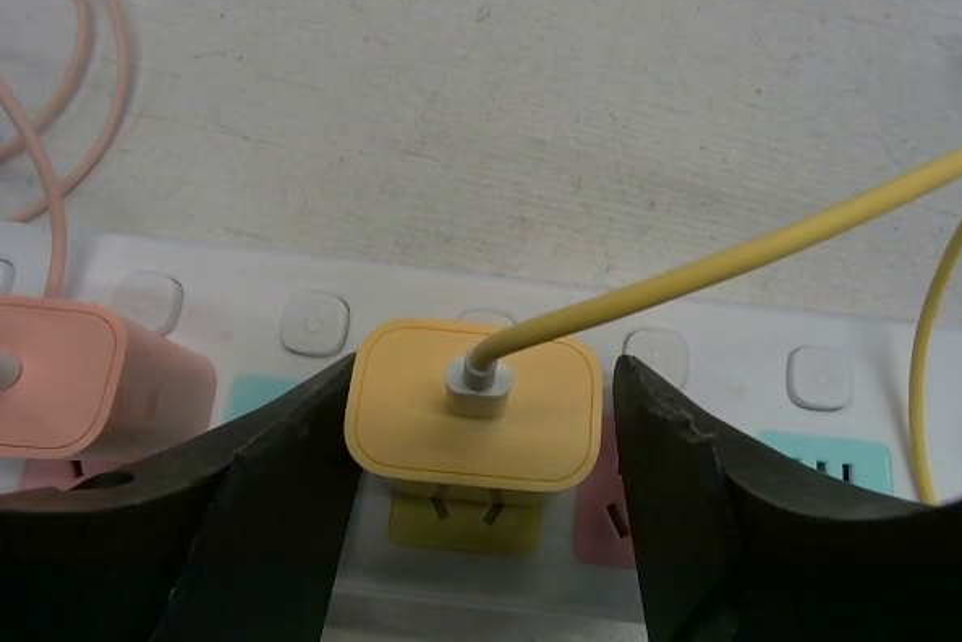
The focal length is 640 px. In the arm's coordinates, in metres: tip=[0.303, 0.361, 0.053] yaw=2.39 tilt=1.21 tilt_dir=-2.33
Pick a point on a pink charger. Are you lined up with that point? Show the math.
Pink charger: at (94, 388)
Going straight down, the gripper lands at: (491, 372)
Error right in the picture: about -0.068 m
Error up in the picture: about -0.013 m
Picture right, in the arm's axes = (cos(yaw), sin(yaw)) = (cos(2.39), sin(2.39)) = (-0.731, 0.683)
Picture up, in the arm's axes = (-sin(yaw), cos(yaw)) = (-0.683, -0.731)
Move = error right * picture right + error up * picture up = -0.068 * (-0.731, 0.683) + (-0.013) * (-0.683, -0.731) = (0.059, -0.037) m
Target = tip + move = (0.303, 0.361) + (0.059, -0.037) = (0.362, 0.324) m
Length of the move = sqrt(0.059^2 + (-0.037)^2) = 0.070 m
Lined up (within 0.02 m)? 0.070 >= 0.02, so no
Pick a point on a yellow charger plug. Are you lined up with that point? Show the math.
Yellow charger plug: at (512, 441)
Going straight down, the gripper lands at: (491, 372)
Error right in the picture: about 0.004 m
Error up in the picture: about -0.021 m
Picture right, in the arm's axes = (cos(yaw), sin(yaw)) = (cos(2.39), sin(2.39)) = (-0.731, 0.683)
Picture up, in the arm's axes = (-sin(yaw), cos(yaw)) = (-0.683, -0.731)
Move = error right * picture right + error up * picture up = 0.004 * (-0.731, 0.683) + (-0.021) * (-0.683, -0.731) = (0.011, 0.018) m
Target = tip + move = (0.303, 0.361) + (0.011, 0.018) = (0.314, 0.379) m
Length of the move = sqrt(0.011^2 + 0.018^2) = 0.021 m
Lined up (within 0.02 m)? 0.021 >= 0.02, so no
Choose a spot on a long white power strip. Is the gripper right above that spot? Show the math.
Long white power strip: at (747, 363)
Going straight down, the gripper lands at: (491, 372)
Error right in the picture: about 0.064 m
Error up in the picture: about 0.004 m
Picture right, in the arm's axes = (cos(yaw), sin(yaw)) = (cos(2.39), sin(2.39)) = (-0.731, 0.683)
Picture up, in the arm's axes = (-sin(yaw), cos(yaw)) = (-0.683, -0.731)
Move = error right * picture right + error up * picture up = 0.064 * (-0.731, 0.683) + 0.004 * (-0.683, -0.731) = (-0.050, 0.041) m
Target = tip + move = (0.303, 0.361) + (-0.050, 0.041) = (0.253, 0.402) m
Length of the move = sqrt((-0.050)^2 + 0.041^2) = 0.065 m
Lined up (within 0.02 m)? 0.065 >= 0.02, so no
